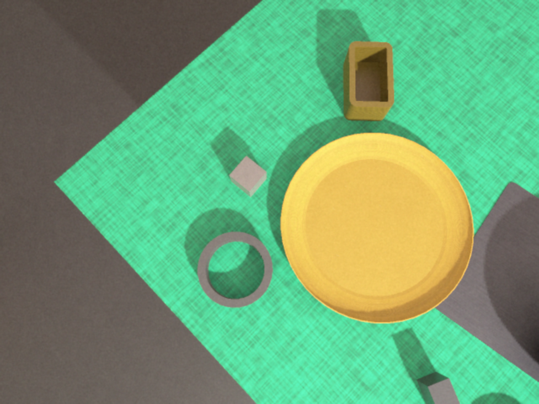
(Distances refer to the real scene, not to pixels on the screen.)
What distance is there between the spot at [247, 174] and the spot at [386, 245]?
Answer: 0.209 meters.
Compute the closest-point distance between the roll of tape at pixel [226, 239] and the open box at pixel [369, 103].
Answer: 0.217 meters.
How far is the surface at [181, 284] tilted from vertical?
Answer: 90 degrees.
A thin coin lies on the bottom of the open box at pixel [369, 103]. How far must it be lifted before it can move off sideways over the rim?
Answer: 0.040 meters.
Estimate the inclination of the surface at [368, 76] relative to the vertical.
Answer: 90 degrees.
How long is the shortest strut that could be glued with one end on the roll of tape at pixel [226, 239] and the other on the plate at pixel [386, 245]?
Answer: 0.020 meters.
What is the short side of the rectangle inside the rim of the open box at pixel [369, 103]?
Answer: 0.044 meters.
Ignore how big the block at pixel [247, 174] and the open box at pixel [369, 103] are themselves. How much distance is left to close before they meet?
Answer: 0.145 meters.
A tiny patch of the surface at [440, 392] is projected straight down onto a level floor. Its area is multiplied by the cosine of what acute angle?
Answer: 0 degrees.
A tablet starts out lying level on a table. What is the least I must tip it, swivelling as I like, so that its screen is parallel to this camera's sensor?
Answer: 12 degrees.
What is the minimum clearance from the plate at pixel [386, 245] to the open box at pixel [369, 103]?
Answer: 0.026 meters.
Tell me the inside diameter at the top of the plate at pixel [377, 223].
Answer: 0.251 meters.
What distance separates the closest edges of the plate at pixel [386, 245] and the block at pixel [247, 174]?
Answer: 0.034 meters.
